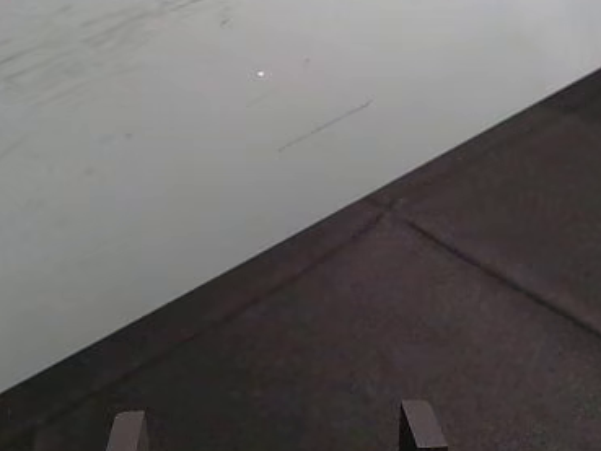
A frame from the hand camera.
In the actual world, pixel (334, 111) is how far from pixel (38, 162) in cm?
Roughly 30.7 centimetres.

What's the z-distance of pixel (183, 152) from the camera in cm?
Around 65.4 centimetres.

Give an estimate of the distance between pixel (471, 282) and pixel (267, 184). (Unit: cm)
Roughly 30.7 centimetres in a straight line.

